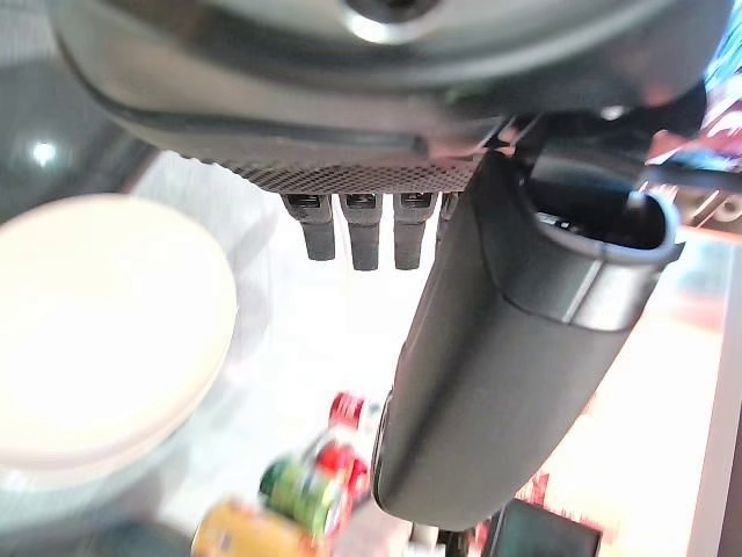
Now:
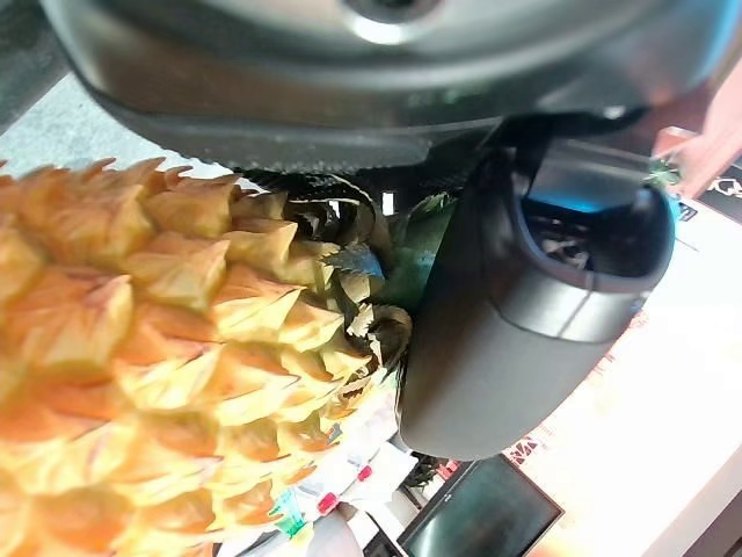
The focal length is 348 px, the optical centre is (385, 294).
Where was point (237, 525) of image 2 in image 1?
out of view
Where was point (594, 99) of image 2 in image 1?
on the gripper
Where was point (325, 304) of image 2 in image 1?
out of view
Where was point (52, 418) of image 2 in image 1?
out of view
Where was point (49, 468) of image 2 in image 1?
out of view
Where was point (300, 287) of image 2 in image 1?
out of view
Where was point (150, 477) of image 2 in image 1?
out of view
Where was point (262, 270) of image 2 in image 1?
out of view
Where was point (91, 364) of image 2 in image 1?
out of view
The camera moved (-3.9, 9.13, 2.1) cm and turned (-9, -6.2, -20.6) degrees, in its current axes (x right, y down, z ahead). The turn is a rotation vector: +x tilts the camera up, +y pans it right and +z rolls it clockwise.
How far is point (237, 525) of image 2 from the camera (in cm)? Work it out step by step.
Same point in image 1: out of view, so can't triangulate
Depth ≈ 8.7 cm
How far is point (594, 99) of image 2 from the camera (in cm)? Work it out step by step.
Same point in image 1: it moves with the camera, so can't triangulate
Depth ≈ 4.4 cm
